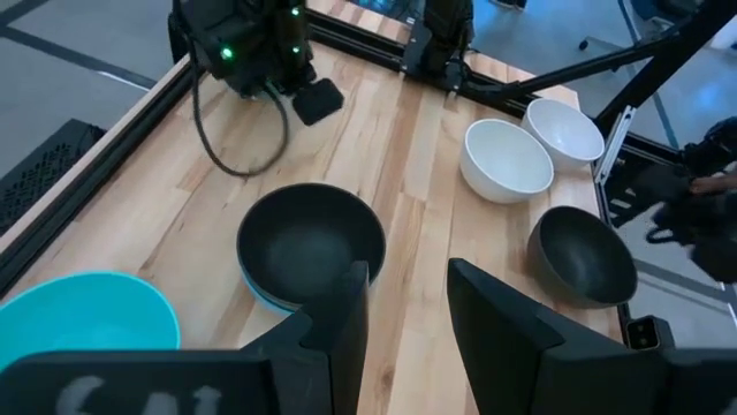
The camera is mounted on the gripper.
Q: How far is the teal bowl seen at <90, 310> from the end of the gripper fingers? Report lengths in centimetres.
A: 36.6 centimeters
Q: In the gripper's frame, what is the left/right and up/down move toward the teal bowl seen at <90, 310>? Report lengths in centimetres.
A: 27.3 centimeters to the left, 14.8 centimeters down
